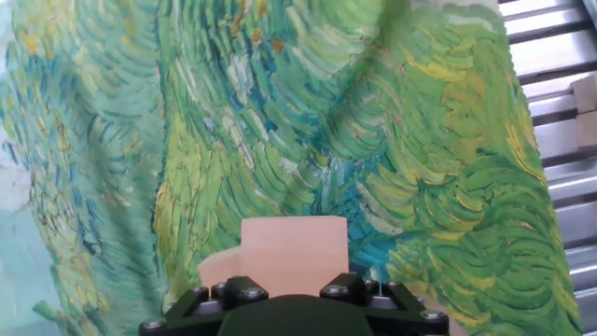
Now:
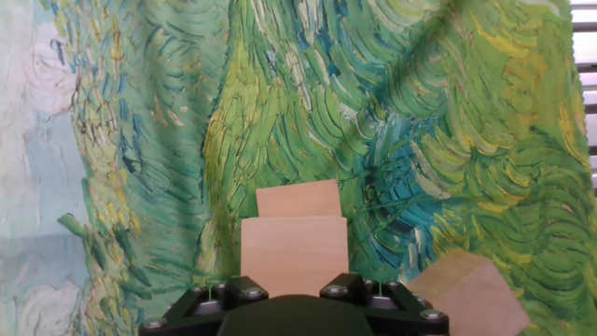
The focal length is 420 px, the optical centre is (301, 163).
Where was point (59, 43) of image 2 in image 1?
[10, 144]
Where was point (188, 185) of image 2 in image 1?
[144, 261]
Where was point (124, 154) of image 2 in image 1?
[84, 238]
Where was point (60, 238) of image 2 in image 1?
[37, 325]
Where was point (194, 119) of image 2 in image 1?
[141, 198]
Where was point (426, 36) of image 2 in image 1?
[355, 79]
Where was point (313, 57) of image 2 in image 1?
[249, 116]
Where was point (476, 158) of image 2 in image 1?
[424, 189]
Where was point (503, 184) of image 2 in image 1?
[455, 211]
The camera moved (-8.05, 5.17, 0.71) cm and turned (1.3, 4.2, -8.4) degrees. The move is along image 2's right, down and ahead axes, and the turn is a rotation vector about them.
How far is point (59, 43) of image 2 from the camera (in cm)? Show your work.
Match in image 1: (10, 144)
Lens distortion: small
Without the rotation = (10, 144) rotated by (-1.3, -4.2, 8.4) degrees = (-32, 106)
Shift in x = -32 - 59 = -91 px
Pixels from centre = -32 - 301 = -333 px
Depth = (focal length * move right - pixels from centre * move ahead) / shift = (420 * (-8.05) - (-333) * 0.71) / (-91) = (-3381 - (-236.43)) / (-91) = -3144.57 / (-91) = 34.6 cm
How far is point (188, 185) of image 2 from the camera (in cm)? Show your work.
Match in image 1: (144, 261)
Lens distortion: small
Without the rotation = (144, 261) rotated by (-1.3, -4.2, 8.4) degrees = (93, 247)
Shift in x = 93 - 188 = -95 px
Pixels from centre = 93 - 301 = -208 px
Depth = (focal length * move right - pixels from centre * move ahead) / shift = (420 * (-8.05) - (-208) * 0.71) / (-95) = (-3381 - (-147.68)) / (-95) = -3233.32 / (-95) = 34.0 cm
